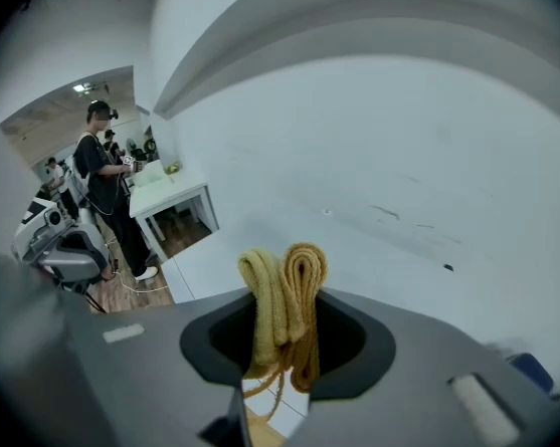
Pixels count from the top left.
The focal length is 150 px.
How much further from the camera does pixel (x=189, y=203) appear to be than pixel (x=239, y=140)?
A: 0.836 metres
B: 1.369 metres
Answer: B
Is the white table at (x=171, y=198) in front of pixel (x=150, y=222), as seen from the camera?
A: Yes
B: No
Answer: A
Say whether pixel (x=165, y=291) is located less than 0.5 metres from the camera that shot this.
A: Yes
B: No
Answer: B
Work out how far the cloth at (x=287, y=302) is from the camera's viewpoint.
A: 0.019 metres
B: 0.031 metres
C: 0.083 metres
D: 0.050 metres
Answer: C
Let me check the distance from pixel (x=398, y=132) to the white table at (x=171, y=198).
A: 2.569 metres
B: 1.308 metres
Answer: B
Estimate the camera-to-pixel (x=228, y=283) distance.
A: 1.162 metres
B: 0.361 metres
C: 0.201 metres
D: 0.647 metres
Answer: C
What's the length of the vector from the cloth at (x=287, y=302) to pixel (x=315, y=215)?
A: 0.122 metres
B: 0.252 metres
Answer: B
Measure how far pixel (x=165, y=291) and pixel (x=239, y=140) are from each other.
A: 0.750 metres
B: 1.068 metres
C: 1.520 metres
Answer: C
